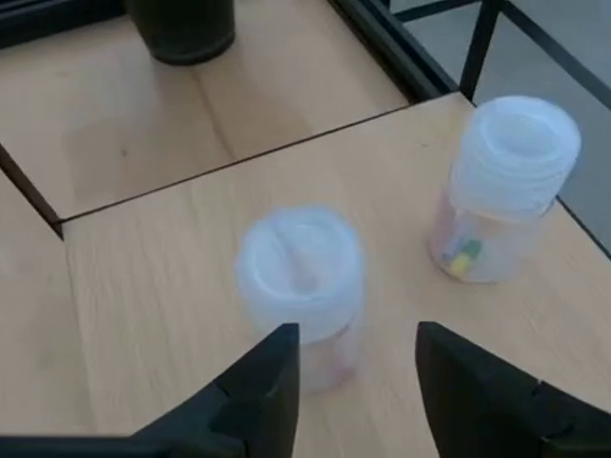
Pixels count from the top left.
**What move do the gripper fingers need, in their own frame, to reach the white cap located at 301,255?**
left: 1.3 cm / up: 1.5 cm / forward: 1.7 cm

